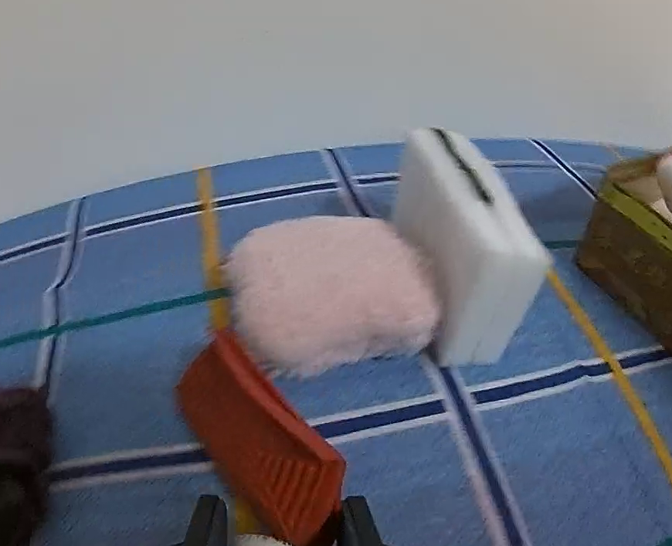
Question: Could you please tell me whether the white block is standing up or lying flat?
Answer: Standing upright

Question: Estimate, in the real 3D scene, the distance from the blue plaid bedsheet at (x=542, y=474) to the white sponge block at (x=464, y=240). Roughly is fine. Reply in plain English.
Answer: Looks like 8 centimeters.

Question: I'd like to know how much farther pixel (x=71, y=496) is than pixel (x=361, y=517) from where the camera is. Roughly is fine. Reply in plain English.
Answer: by 4 centimeters

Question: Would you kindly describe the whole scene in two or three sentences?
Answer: Several objects rest on a blue cloth crossed by white, navy, yellow and green lines, with a plain pale wall behind. A fluffy pale pink item sits near the middle beside a white block, and a reddish-orange object lies in front by the dark gripper tips. Part of a box shows at the right edge, and something dark is at the left edge.

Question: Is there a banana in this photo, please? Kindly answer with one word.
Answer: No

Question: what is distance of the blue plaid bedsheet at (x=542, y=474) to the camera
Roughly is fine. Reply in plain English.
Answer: Estimated at 14 centimeters.

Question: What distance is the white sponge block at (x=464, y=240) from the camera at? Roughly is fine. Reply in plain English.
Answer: About 15 centimeters.

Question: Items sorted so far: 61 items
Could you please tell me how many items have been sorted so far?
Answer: 61 items

